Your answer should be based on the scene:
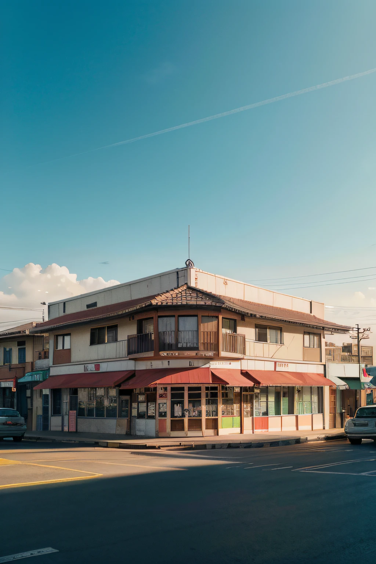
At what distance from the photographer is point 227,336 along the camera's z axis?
27.7m

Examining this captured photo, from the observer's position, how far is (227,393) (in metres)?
28.2

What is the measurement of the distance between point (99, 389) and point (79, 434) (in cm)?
276

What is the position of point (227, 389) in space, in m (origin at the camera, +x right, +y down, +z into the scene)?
(2.16, 5.83, 28.17)

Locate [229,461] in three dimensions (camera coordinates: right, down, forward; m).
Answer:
(1.36, 5.89, 17.09)

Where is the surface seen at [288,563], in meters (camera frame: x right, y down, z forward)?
(1.17, 3.30, 6.09)

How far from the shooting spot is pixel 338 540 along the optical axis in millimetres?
6969

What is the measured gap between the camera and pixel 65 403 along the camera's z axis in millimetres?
33875

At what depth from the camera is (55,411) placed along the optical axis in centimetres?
3509

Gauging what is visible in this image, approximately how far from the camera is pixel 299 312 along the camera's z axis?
36125 mm

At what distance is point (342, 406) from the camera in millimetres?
38656

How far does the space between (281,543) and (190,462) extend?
10.3m

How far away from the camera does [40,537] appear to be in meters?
7.20

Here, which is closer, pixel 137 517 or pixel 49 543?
pixel 49 543

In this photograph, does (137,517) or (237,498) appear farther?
(237,498)

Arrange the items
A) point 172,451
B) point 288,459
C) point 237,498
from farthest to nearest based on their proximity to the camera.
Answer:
point 172,451, point 288,459, point 237,498

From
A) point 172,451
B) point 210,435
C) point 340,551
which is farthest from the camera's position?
point 210,435

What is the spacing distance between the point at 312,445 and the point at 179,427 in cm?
679

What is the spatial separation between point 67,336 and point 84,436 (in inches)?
336

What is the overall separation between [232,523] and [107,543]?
203 cm

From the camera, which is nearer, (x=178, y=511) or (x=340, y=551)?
(x=340, y=551)

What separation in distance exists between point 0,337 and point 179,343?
21.5 metres

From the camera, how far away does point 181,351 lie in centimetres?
2644
